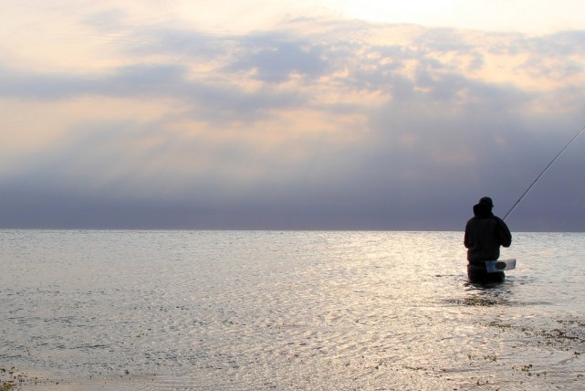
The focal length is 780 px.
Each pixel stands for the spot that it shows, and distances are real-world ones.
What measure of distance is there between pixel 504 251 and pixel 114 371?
66947 millimetres

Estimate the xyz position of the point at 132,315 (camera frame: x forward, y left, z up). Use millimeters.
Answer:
(22705, 4757, -3583)

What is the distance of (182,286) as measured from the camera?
3355cm

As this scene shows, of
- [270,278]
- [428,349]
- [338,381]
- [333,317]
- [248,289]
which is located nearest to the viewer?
[338,381]

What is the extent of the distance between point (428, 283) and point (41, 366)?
24021mm

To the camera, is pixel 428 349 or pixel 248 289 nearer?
pixel 428 349

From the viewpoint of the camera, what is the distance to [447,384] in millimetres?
12641

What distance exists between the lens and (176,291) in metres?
30.8

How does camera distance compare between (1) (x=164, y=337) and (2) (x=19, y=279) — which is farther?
(2) (x=19, y=279)

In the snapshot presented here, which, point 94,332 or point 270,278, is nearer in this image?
point 94,332

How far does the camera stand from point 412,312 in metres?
23.4

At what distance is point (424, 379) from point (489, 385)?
3.53 feet

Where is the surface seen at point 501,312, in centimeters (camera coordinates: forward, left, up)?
(2334, -615, -349)

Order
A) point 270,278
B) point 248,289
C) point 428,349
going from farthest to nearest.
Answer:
point 270,278
point 248,289
point 428,349

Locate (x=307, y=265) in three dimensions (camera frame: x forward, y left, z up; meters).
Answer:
(54.29, -0.99, -4.91)

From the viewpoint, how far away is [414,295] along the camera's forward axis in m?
29.4

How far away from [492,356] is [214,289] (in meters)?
18.3

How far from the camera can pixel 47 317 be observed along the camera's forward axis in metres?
21.9

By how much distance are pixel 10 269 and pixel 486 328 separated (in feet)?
105

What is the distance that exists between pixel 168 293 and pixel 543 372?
1869 cm

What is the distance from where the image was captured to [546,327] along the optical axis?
20.0m

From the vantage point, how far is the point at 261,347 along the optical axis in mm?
16801

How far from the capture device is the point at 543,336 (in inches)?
719
